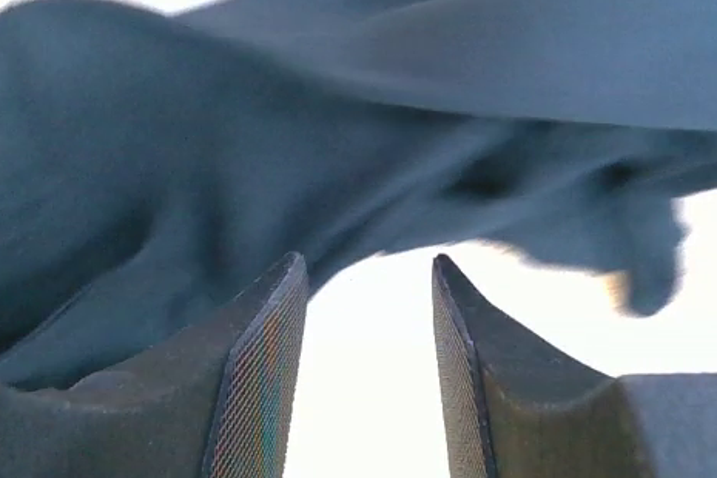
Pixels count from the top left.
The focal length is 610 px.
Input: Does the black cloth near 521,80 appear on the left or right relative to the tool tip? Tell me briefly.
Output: Confirmed: right.
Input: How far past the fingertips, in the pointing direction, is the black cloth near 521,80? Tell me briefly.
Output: Close to 4.5 inches.
